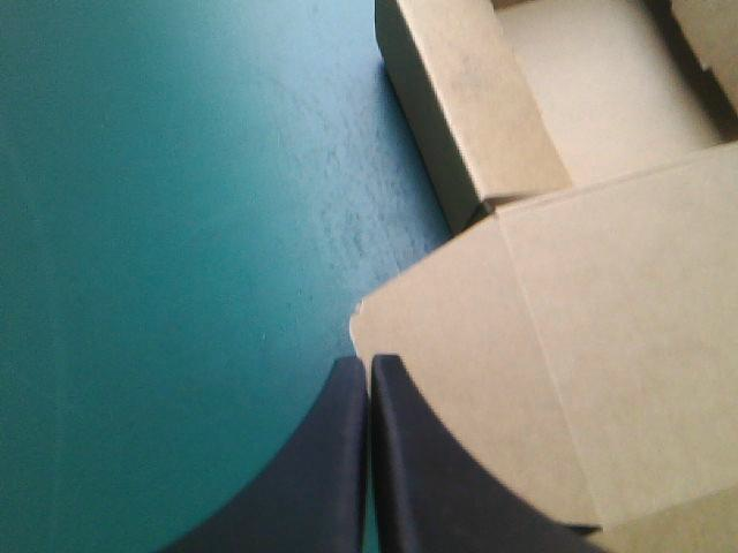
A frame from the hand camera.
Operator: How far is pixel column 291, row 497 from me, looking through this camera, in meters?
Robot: 0.069 meters.
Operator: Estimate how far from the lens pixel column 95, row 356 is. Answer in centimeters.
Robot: 39.1 centimeters.
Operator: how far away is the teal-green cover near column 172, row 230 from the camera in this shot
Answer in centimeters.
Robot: 41.6 centimeters.
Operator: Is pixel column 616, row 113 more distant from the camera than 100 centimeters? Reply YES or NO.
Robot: NO.
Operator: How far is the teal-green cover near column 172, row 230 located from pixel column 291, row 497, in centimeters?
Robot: 37.3 centimeters.
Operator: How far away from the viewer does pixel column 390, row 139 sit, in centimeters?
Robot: 42.7 centimeters.
